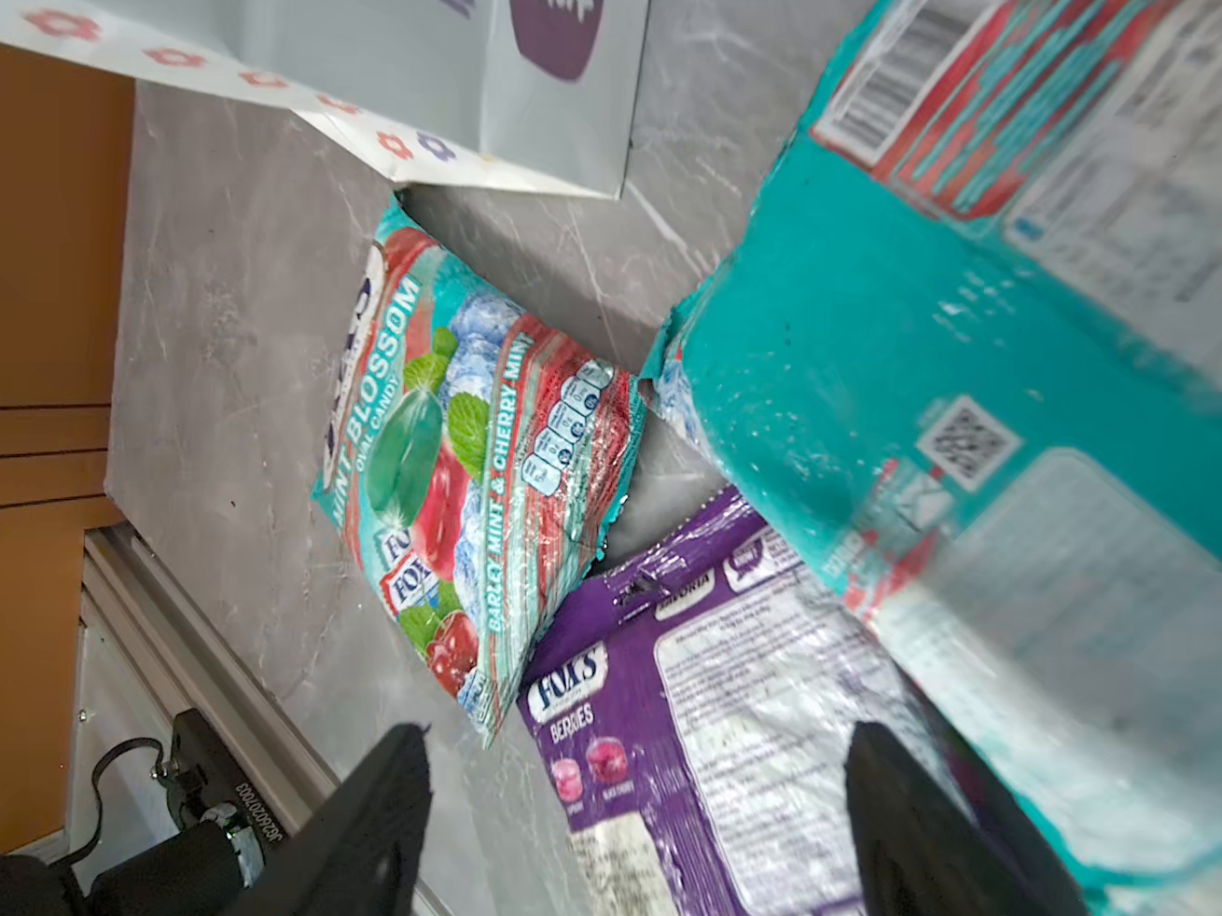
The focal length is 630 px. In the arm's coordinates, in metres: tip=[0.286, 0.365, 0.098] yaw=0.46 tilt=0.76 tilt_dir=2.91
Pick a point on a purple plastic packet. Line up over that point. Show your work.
Purple plastic packet: pixel (708, 676)
Spot straight below the gripper: (801, 617)
Error right in the picture: about -0.022 m
Error up in the picture: about -0.017 m
Picture right, in the arm's axes = (cos(yaw), sin(yaw)) = (cos(0.46), sin(0.46)) = (0.896, 0.444)
Picture up, in the arm's axes = (-sin(yaw), cos(yaw)) = (-0.444, 0.896)
Move = error right * picture right + error up * picture up = -0.022 * (0.896, 0.444) + (-0.017) * (-0.444, 0.896) = (-0.012, -0.025) m
New position = tip + move = (0.286, 0.365) + (-0.012, -0.025) = (0.274, 0.340) m
Distance to move = sqrt((-0.012)^2 + (-0.025)^2) = 0.028 m
Lined up to begin with (within 0.02 m)? 0.028 >= 0.02, so no
